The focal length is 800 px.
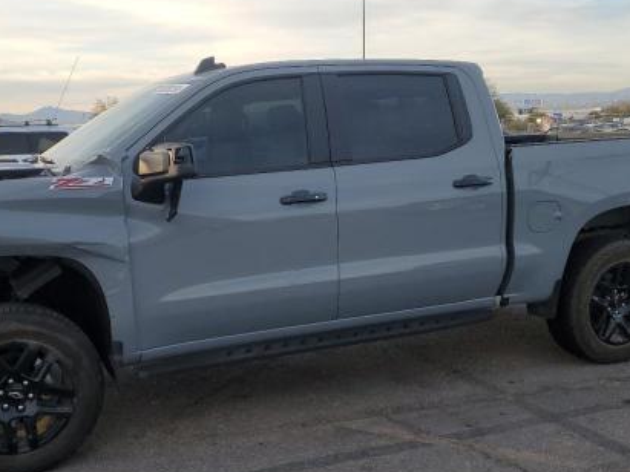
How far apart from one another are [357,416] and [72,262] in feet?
6.19

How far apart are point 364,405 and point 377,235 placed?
106 cm

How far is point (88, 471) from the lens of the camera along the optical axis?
12.9ft

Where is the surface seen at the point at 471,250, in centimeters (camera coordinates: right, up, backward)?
(95, -9, -498)

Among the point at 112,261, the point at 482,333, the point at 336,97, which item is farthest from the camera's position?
the point at 482,333

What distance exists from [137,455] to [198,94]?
1.96 m

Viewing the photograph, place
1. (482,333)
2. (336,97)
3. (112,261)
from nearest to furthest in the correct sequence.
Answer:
(112,261) < (336,97) < (482,333)

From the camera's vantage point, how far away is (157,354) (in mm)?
4179

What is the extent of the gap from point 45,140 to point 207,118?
8089 mm

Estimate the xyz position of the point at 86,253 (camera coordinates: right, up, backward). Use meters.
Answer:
(-1.14, -0.09, -3.94)

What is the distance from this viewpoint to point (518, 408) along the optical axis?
4850mm

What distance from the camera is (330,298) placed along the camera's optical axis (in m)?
4.56

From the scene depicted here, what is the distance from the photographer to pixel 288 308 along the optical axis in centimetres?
445

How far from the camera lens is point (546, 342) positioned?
6.25 meters

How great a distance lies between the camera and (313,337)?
4.60 metres

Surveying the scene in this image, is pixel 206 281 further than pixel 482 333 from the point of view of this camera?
No

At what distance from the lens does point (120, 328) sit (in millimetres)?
4052

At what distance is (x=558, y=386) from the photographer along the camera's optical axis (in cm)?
524

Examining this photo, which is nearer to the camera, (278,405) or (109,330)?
(109,330)

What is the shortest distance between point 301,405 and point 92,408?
1.40 meters

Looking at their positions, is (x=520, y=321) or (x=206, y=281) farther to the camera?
(x=520, y=321)

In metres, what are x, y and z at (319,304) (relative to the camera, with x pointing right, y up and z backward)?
(0.02, -0.39, -4.54)

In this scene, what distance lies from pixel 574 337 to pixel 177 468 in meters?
2.92
